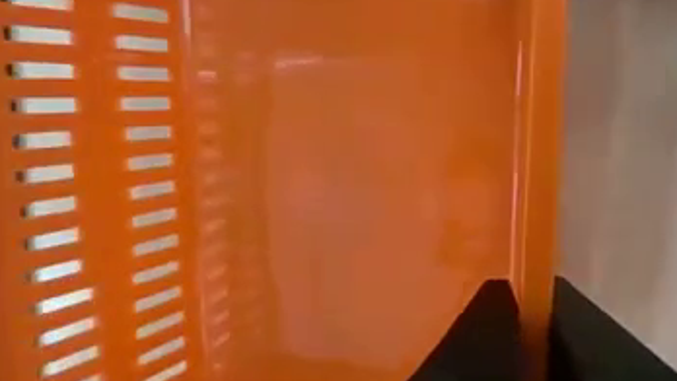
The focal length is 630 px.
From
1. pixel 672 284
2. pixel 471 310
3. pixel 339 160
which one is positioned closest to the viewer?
pixel 471 310

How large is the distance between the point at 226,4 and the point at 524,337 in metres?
0.132

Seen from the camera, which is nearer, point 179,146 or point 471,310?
point 471,310

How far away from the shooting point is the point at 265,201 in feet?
0.603

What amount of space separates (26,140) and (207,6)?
0.197 feet

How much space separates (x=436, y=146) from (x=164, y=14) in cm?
8.5

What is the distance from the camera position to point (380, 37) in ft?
0.531

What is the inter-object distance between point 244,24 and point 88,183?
5.8 centimetres

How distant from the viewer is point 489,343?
7.6 cm

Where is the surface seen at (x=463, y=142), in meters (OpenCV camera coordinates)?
(0.032, -0.012, 0.156)

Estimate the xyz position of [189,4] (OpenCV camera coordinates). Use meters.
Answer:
(-0.040, -0.052, 0.186)

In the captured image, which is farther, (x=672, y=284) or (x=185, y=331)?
(x=185, y=331)

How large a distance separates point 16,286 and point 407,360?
95mm

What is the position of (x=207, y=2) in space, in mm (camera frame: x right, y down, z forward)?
(-35, -52, 183)

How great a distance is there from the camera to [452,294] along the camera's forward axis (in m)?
0.164

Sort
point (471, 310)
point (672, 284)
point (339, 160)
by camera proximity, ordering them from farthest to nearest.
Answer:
1. point (339, 160)
2. point (672, 284)
3. point (471, 310)

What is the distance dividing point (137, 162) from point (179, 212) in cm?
2.0

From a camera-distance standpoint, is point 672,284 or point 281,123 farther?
point 281,123

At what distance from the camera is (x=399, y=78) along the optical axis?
16.1cm

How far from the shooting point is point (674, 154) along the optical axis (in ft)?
0.456

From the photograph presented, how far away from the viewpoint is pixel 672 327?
0.475 ft

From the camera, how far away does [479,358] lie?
7.1 centimetres

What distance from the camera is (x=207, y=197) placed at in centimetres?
19.2
